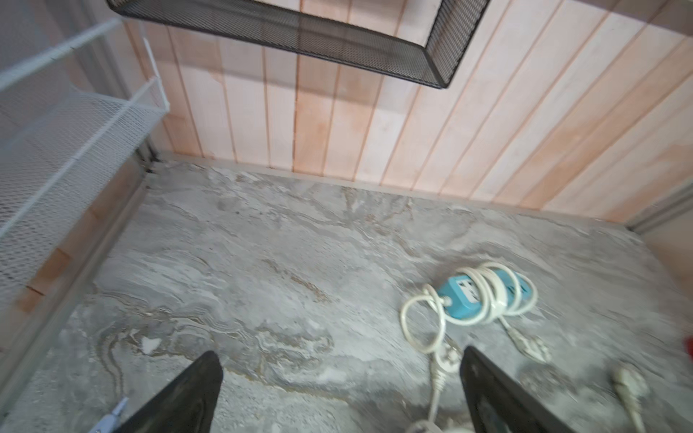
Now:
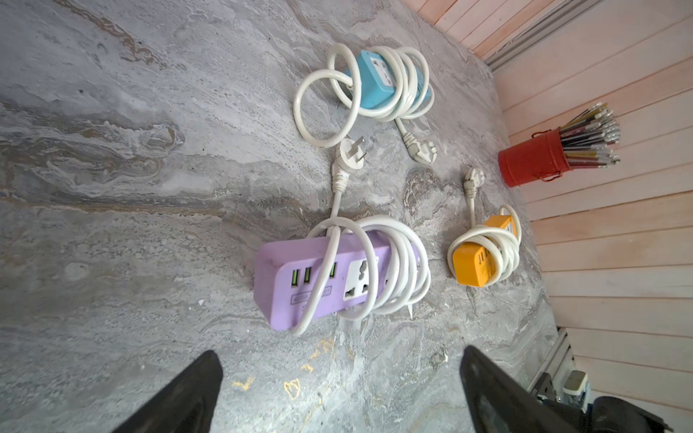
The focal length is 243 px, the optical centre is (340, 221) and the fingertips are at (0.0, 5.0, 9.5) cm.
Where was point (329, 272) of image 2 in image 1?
out of view
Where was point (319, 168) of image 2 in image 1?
[420, 365]
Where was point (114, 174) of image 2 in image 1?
[300, 368]
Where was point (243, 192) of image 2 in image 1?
[363, 384]
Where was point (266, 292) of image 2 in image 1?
out of view
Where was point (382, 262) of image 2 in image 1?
out of view
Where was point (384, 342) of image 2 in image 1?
out of view
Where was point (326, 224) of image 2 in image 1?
[422, 426]
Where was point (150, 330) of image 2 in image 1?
out of view
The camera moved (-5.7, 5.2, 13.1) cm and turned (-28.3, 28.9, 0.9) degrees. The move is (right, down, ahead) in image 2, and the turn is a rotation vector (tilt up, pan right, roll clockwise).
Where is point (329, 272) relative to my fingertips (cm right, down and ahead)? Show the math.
In image 1: out of view, so can't triangulate
Depth ≈ 16.2 cm
Right of the camera ≈ -0.7 cm
Down from the camera ≈ 3.2 cm
From the fingertips = (right, down, depth) − fingertips = (-0.7, 3.2, 16.2) − (0.0, 5.0, 9.5) = (-0.7, -1.8, 6.7) cm
Is that point where the fingertips would close? no
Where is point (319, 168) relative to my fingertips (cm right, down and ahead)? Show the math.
In image 1: (420, 365)
Lens distortion: small, but non-square pixels can throw off triangulation
Depth ≈ 26.2 cm
Right of the camera ≈ -2.2 cm
Down from the camera ≈ -5.4 cm
From the fingertips = (right, down, depth) − fingertips = (-2.2, -5.4, 26.2) − (0.0, 5.0, 9.5) = (-2.2, -10.4, 16.7) cm
Is that point where the fingertips would close? no
